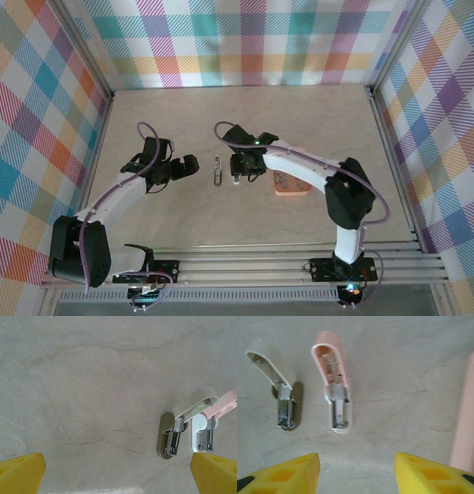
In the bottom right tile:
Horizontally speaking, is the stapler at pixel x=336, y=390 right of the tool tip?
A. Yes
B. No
B.

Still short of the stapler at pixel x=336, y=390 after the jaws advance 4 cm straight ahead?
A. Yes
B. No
A.

